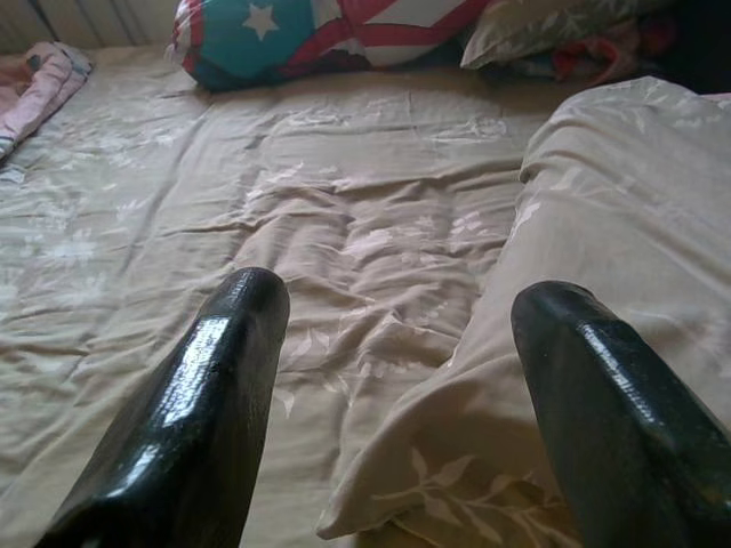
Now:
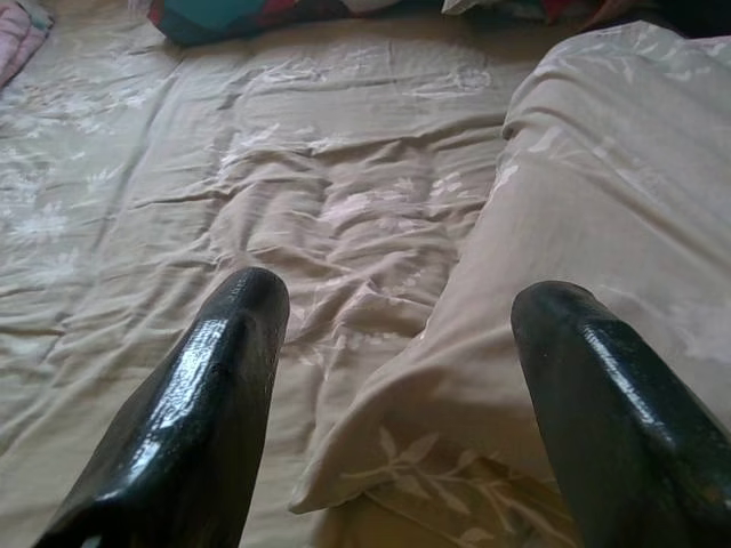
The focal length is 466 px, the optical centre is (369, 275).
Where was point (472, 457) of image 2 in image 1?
[505, 482]
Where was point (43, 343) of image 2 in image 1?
[68, 362]
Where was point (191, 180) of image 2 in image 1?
[217, 212]
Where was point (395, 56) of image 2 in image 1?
[415, 105]
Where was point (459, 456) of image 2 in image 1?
[492, 481]
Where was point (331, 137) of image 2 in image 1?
[354, 176]
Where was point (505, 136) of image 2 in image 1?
[522, 179]
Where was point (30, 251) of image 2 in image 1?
[59, 274]
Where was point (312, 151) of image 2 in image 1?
[335, 188]
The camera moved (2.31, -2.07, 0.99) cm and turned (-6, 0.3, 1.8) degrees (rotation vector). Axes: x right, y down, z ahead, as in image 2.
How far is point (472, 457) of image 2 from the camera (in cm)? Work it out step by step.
Match in image 1: (505, 482)
Lens distortion: small
Corrected for the turn = (505, 482) rotated by (6, -0.3, -1.8) degrees = (503, 422)
Parallax in y = 422 - 457 = -35 px
Pixels from centre = 422 - 275 = 147 px
Depth = (focal length * move down - pixels from centre * move ahead) / parallax = (466 * (-2.07) - 147 * 0.99) / (-35) = (-964.62 - 145.53) / (-35) = -1110.15 / (-35) = 31.7 cm
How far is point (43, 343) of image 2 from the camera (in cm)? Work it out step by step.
Match in image 1: (68, 362)
Lens distortion: small
Corrected for the turn = (68, 362) rotated by (6, -0.3, -1.8) degrees = (71, 322)
Parallax in x = 71 - 43 = 28 px
Pixels from centre = 71 - 369 = -298 px
Depth = (focal length * move right - pixels from centre * move ahead) / parallax = (466 * 2.31 - (-298) * 0.99) / 28 = (1076.46 - (-295.02)) / 28 = 1371.48 / 28 = 49.0 cm
